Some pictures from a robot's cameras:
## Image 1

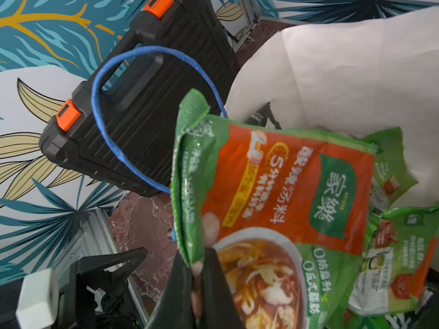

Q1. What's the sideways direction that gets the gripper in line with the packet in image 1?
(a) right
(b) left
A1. (a)

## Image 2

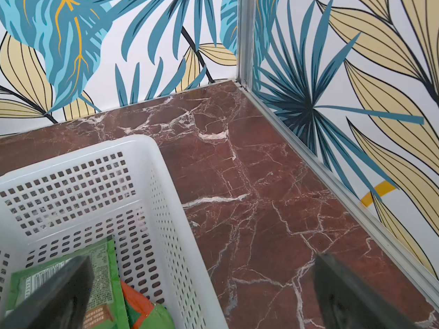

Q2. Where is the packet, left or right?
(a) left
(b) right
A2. (a)

